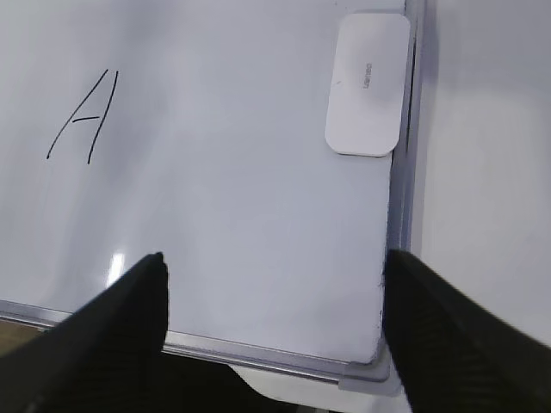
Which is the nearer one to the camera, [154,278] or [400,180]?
[154,278]

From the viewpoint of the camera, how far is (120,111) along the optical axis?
444 millimetres

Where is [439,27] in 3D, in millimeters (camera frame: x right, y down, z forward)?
(151, -153, 397)

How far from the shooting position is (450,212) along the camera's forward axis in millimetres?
360

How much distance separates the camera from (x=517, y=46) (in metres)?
0.380

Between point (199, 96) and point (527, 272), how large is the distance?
1.094 feet

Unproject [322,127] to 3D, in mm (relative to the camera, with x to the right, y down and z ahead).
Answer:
(42, -59, 395)

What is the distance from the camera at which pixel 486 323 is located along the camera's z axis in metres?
0.080

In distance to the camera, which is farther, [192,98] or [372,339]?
[192,98]

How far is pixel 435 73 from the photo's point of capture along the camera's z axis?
15.29 inches

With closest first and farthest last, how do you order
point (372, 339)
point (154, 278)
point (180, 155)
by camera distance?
point (154, 278), point (372, 339), point (180, 155)

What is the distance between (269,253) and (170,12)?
28.2 centimetres

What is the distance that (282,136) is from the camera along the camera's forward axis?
401 millimetres

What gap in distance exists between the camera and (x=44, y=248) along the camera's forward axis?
1.407 feet

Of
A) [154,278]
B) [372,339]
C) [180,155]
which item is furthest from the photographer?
[180,155]

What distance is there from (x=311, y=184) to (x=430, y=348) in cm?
29.8

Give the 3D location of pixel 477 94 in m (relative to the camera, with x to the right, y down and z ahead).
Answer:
(0.177, -0.086, 0.377)

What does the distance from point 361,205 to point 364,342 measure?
0.114 m

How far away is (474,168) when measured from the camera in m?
0.365

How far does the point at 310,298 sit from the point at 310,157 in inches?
4.99

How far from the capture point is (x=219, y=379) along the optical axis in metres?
0.362

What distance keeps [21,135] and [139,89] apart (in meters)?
0.145

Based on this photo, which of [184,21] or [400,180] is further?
[184,21]
